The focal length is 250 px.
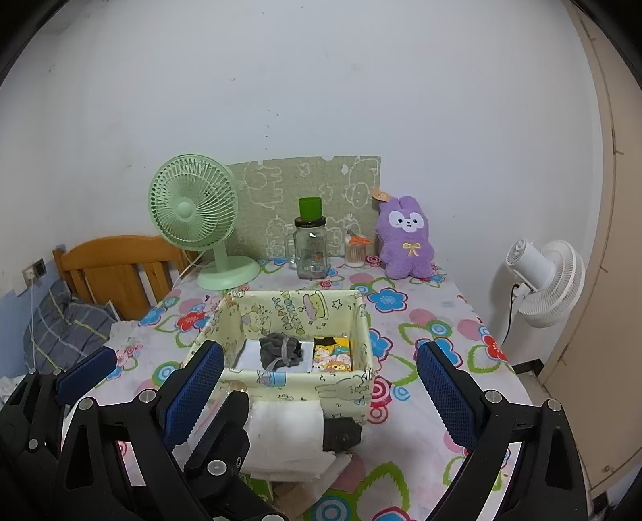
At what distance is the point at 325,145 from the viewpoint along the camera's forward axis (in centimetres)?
59.9

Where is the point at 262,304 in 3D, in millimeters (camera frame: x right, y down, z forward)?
(-85, 63, 347)

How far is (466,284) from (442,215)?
264 millimetres

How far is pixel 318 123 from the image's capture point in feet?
1.887

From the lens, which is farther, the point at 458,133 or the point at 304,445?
the point at 458,133

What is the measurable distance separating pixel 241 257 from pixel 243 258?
0.010 m

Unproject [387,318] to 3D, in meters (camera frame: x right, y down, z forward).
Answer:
(0.120, 0.104, 0.431)

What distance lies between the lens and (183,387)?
70 mm

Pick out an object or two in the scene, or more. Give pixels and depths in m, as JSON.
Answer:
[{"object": "rolled grey cloth", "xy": [280, 350], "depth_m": 0.316}, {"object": "fabric basket", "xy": [281, 381], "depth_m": 0.205}]

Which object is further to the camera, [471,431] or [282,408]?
[282,408]

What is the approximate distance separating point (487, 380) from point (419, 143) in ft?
1.905

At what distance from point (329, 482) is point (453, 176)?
2.409 feet

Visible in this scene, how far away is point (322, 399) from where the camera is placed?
218 mm

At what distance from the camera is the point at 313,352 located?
0.324 metres

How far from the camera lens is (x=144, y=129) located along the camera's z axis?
1.829 ft

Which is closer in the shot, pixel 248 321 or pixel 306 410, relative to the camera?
pixel 306 410

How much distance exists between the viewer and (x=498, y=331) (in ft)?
2.660

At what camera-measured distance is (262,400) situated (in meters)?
0.222
